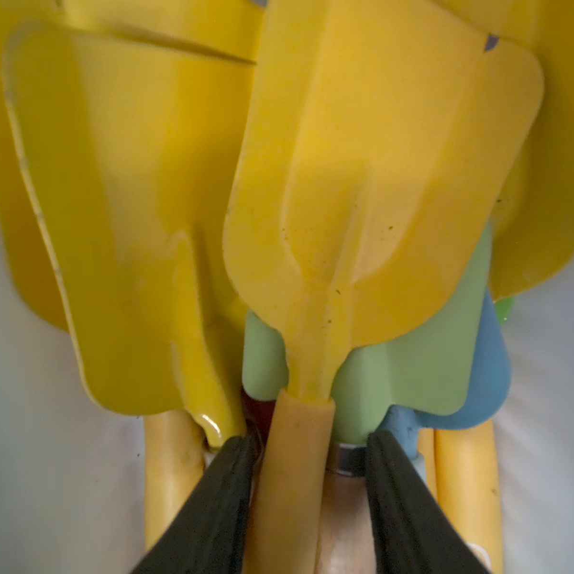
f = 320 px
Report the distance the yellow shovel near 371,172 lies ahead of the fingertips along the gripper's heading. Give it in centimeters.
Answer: 2.1 cm
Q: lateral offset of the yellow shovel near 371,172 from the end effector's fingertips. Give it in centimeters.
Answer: Right 1.5 cm
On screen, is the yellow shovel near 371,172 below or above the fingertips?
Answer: Above
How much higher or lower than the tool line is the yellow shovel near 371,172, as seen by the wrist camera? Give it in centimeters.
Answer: Up 7.4 cm
